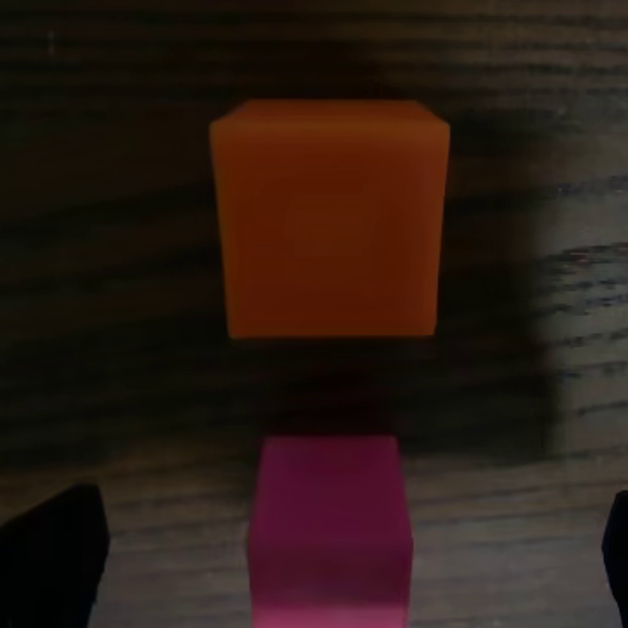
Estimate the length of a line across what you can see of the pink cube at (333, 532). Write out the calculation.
Actual size ≈ 2.5 cm
Endpoints: (248, 532), (410, 532)
Apparent size = 410 - 248 = 162 px
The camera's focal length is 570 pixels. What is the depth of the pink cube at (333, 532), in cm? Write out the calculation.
Distance = focal length × actual size / apparent size = 570 × 2.5 / 162 = 8.8 cm
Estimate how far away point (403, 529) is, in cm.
8.7
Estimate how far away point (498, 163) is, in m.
0.088
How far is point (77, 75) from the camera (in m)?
0.081
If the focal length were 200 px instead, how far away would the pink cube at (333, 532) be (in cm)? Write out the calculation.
Distance = focal length × actual size / apparent size = 200 × 2.5 / 162 = 3.1 cm
